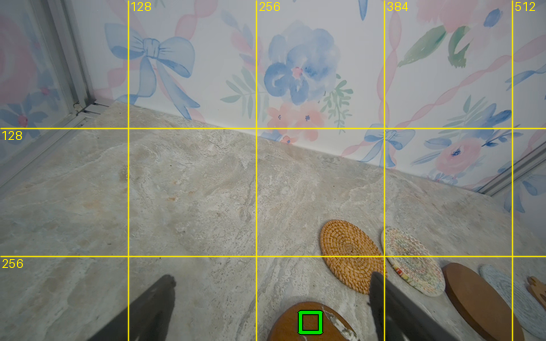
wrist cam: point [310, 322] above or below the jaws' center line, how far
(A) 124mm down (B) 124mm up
(A)
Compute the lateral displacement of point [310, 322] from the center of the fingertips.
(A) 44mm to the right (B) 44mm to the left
(A)
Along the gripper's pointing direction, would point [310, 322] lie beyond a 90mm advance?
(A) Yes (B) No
(B)
